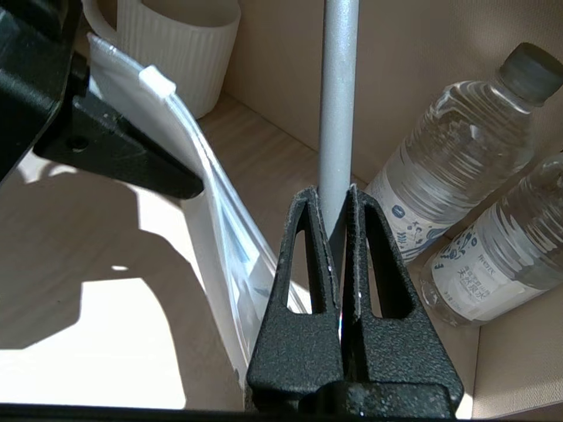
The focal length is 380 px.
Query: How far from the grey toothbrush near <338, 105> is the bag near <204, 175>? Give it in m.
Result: Around 0.08 meters.
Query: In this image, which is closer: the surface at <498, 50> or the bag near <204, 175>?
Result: The bag near <204, 175> is nearer the lens.
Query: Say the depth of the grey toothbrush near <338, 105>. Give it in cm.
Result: Close to 11 centimeters.
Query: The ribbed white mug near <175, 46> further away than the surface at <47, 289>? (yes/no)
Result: Yes
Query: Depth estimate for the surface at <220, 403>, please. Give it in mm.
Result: I'd estimate 225 millimeters.
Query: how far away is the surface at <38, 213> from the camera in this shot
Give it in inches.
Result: The surface at <38, 213> sits about 10 inches away.
